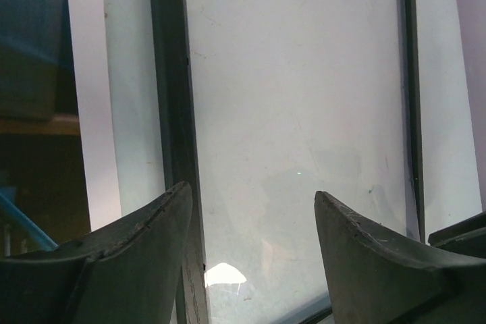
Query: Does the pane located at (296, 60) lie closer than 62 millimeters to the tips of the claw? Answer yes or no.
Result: No
